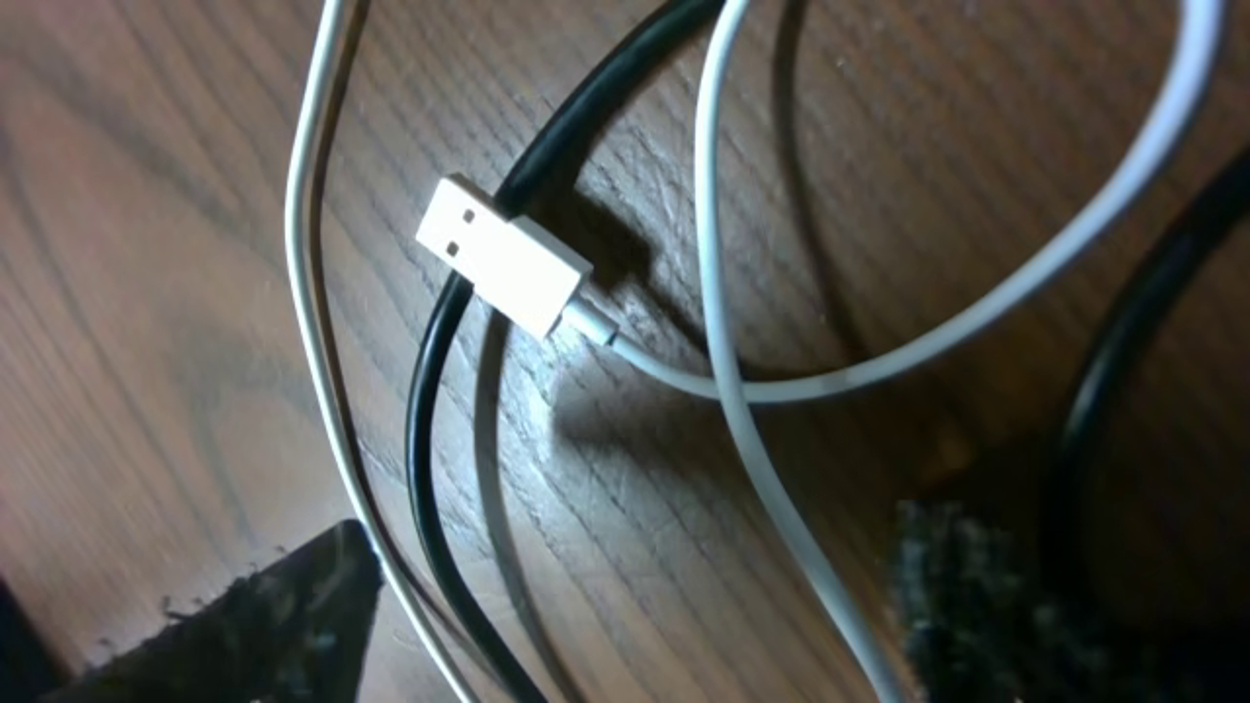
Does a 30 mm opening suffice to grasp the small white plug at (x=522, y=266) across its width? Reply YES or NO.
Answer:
YES
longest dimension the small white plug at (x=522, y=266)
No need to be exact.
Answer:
Somewhere around 27 mm.
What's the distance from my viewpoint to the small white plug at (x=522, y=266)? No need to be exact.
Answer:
Approximately 93 mm.
